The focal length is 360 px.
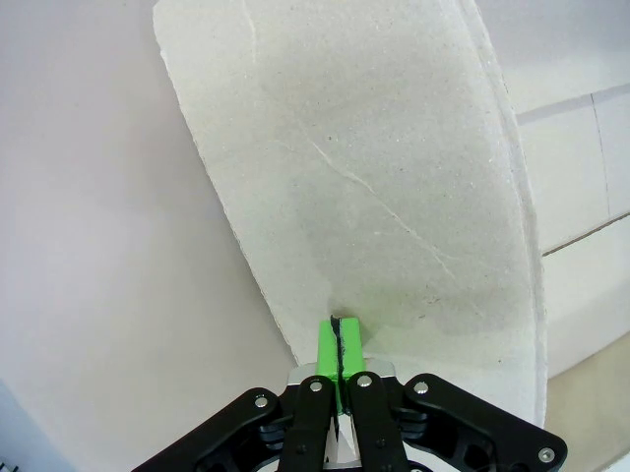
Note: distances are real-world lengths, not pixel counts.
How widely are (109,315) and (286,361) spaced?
13.6 centimetres

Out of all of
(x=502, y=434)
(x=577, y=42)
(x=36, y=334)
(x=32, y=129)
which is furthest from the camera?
(x=36, y=334)

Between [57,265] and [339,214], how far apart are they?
0.22m

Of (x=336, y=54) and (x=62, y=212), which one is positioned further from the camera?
(x=62, y=212)

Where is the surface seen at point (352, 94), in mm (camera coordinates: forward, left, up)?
(107, -13, 47)

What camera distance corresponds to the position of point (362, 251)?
5.21 inches

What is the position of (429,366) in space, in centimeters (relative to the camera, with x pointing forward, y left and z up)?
(14.3, -5.0, -5.5)

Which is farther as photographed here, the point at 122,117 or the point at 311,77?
the point at 122,117

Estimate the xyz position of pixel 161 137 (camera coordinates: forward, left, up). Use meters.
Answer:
(0.190, 0.089, 0.060)

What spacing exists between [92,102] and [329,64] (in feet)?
0.55

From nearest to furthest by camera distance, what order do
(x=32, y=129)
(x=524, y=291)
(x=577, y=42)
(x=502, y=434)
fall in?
1. (x=502, y=434)
2. (x=524, y=291)
3. (x=577, y=42)
4. (x=32, y=129)

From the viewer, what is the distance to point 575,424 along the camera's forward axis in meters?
0.19

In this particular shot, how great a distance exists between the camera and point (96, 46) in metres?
0.17

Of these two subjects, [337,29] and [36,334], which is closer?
[337,29]

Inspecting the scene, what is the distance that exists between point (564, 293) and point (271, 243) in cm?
21.6

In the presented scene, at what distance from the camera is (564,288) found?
213 mm

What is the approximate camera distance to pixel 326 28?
100mm

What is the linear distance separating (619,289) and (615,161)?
10.8cm

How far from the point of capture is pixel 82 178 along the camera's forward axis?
198mm

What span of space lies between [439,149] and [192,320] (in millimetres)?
192

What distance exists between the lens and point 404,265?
0.420 ft

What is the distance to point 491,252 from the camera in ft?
0.37

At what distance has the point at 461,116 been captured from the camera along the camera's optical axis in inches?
3.76
